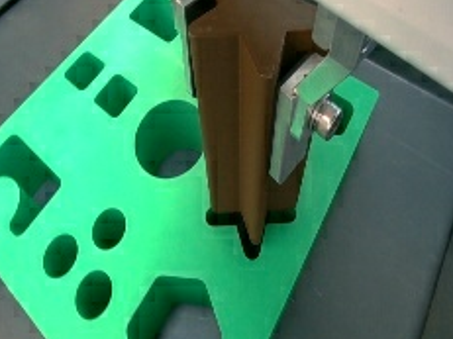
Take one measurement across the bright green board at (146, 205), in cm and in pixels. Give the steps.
Actual size: about 22.9 cm
Endpoints: (4, 127), (293, 285)
Size in the image = sqrt((293 - 4)^2 + (285 - 127)^2) = 329 px
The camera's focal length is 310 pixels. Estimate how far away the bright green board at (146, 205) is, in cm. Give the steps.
Depth = focal length * actual size / size in the image = 310 * 22.9 / 329 = 21.6 cm
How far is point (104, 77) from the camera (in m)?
0.248
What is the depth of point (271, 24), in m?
0.118
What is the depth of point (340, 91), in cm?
22.7
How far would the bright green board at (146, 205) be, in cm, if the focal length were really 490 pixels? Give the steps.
Depth = focal length * actual size / size in the image = 490 * 22.9 / 329 = 34.1 cm
